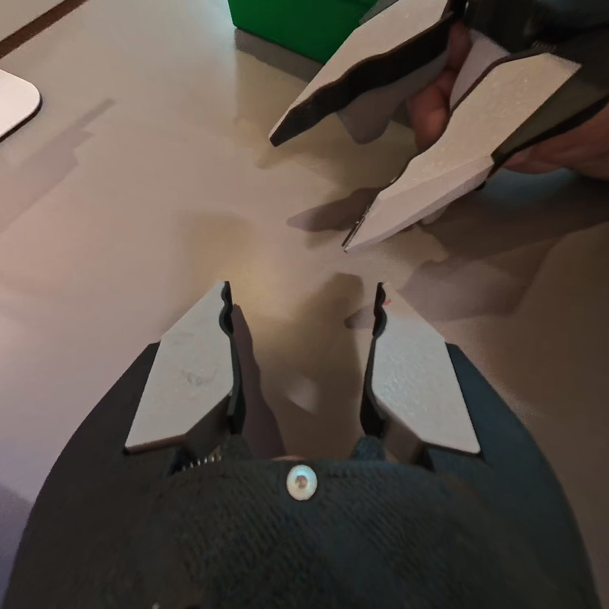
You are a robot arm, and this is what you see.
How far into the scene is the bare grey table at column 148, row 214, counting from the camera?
7.3 inches.
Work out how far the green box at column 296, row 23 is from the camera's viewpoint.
9.3 inches.
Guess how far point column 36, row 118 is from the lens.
8.2 inches.
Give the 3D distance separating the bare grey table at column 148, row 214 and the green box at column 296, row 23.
9.0 inches.
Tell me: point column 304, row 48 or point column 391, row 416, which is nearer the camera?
Point column 391, row 416.
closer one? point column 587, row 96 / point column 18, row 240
Point column 587, row 96.
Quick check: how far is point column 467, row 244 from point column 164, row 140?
10.0 inches.
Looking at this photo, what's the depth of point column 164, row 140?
8.3 inches.
